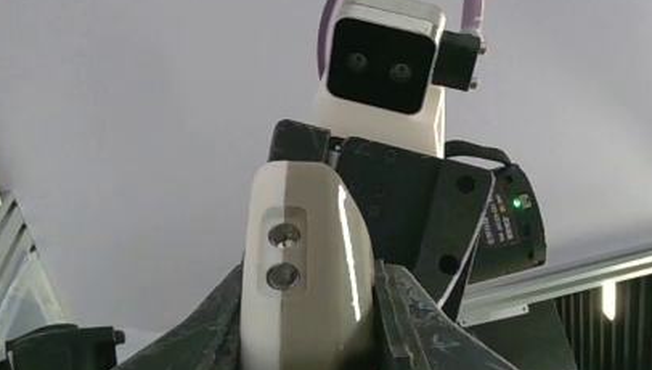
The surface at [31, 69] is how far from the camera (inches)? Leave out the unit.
29.1
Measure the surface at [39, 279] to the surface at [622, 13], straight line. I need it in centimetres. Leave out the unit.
75.1
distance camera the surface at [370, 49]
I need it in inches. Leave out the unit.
10.7
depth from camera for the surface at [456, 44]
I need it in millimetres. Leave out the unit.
267
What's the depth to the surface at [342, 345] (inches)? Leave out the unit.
4.1
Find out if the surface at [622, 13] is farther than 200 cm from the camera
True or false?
False
